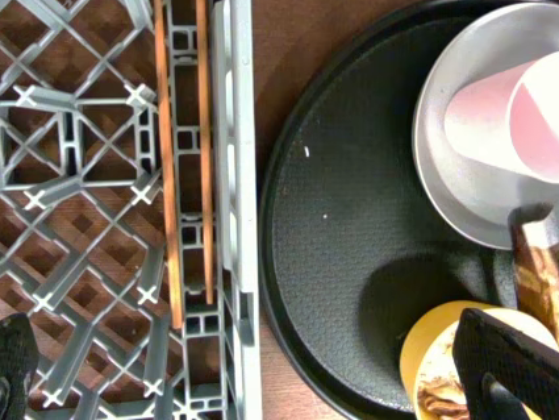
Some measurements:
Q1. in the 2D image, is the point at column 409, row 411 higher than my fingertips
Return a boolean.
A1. False

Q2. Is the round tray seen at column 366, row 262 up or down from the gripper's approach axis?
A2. Down

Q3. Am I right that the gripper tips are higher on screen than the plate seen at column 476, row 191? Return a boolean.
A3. False

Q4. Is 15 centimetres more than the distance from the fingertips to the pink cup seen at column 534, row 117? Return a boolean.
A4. False

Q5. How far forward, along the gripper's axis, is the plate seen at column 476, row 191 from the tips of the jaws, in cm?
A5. 23.5 centimetres

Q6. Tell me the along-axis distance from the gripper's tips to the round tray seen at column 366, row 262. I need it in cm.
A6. 20.7 centimetres

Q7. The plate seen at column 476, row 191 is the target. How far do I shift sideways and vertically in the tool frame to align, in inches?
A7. 7.2 inches right; 3.3 inches down

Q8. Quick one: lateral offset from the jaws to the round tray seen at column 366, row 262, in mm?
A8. 94 millimetres right

